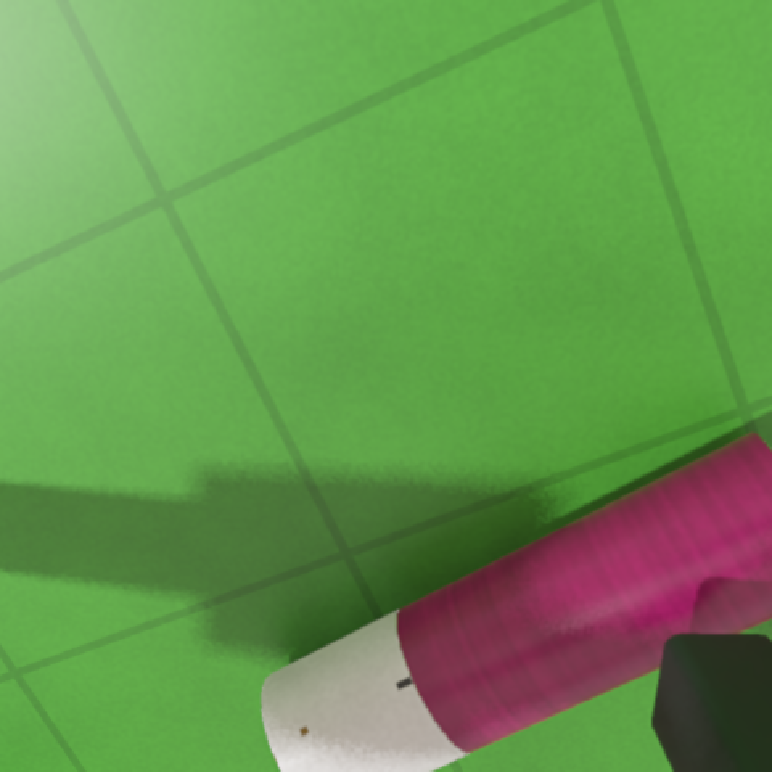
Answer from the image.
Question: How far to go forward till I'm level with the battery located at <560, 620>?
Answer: 1.1 centimeters.

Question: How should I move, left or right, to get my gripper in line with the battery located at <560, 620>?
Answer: Right.

